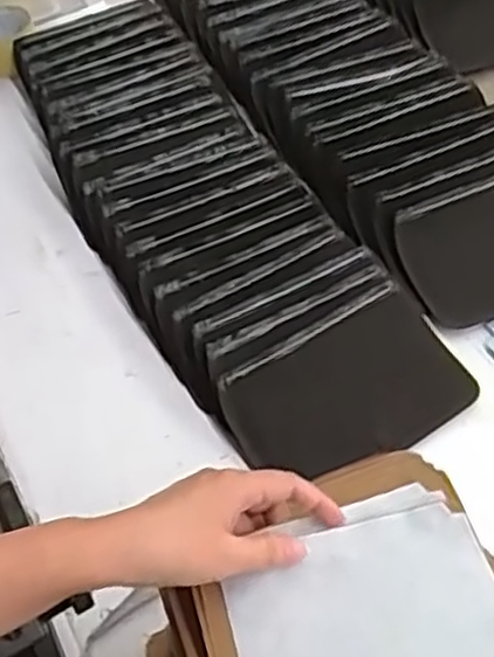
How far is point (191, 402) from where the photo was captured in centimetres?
79.9

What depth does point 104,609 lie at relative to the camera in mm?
678

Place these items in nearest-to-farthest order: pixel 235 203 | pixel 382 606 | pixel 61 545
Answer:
pixel 61 545
pixel 382 606
pixel 235 203

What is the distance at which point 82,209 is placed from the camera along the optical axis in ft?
2.950

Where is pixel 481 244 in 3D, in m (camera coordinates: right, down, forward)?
(0.248, -0.090, 0.857)

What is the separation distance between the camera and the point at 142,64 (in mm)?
1003

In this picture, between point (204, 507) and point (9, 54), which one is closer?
point (204, 507)

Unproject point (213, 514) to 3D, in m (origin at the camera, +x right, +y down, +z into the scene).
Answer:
(-0.019, 0.104, 0.463)

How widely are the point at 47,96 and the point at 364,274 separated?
1.529 feet

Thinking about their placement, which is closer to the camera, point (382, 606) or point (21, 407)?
point (382, 606)

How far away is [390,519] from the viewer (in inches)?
20.77

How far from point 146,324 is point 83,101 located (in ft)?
1.023

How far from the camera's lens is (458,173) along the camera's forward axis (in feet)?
2.832

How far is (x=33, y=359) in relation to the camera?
82.7 centimetres

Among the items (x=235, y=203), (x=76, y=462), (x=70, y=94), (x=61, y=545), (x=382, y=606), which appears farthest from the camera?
(x=70, y=94)

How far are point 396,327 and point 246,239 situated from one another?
182mm

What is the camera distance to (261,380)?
77.2 centimetres

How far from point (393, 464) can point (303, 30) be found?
2.180ft

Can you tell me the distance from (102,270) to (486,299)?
41.2 centimetres

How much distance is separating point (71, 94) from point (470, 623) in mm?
754

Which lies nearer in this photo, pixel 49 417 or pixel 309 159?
pixel 49 417

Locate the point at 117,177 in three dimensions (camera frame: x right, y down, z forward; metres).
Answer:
(-0.148, -0.174, 0.909)

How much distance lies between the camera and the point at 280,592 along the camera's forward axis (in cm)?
50.0
